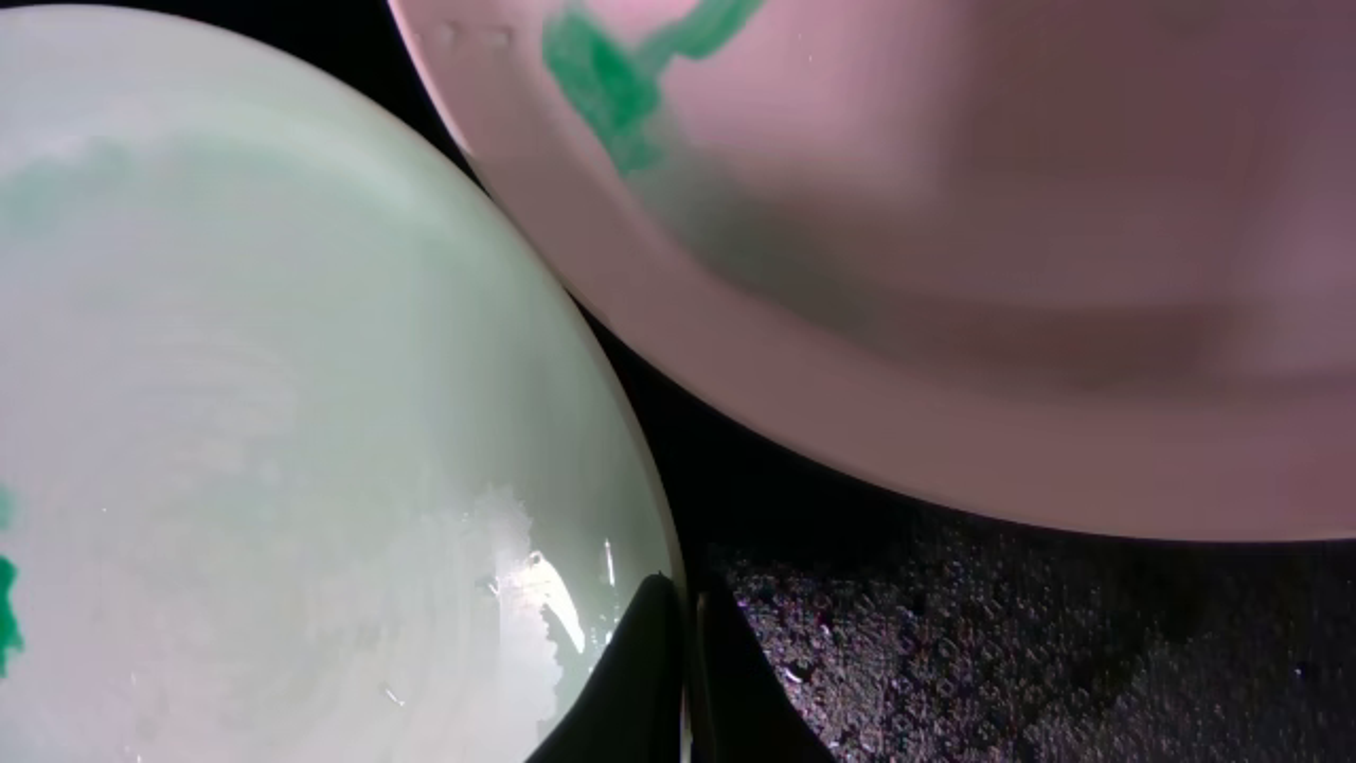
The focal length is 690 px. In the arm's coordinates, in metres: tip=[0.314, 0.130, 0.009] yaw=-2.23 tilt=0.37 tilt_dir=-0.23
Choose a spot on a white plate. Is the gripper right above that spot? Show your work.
White plate: pixel (335, 537)
Going straight down, the gripper lands at: (694, 565)
Offset right in the image: about -0.066 m
Offset up in the image: about 0.002 m
Image right, in the arm's axes = (cos(yaw), sin(yaw)) = (cos(-2.23), sin(-2.23)) = (-0.612, -0.790)
Image up, in the arm's axes = (-sin(yaw), cos(yaw)) = (0.790, -0.612)
Move = offset right * image right + offset up * image up = -0.066 * (-0.612, -0.790) + 0.002 * (0.790, -0.612) = (0.042, 0.051) m
Goal = tip + move = (0.314, 0.130) + (0.042, 0.051) = (0.356, 0.181) m
Length of the move = sqrt(0.042^2 + 0.051^2) = 0.066 m
Lined up (within 0.02 m)? 0.066 >= 0.02, so no
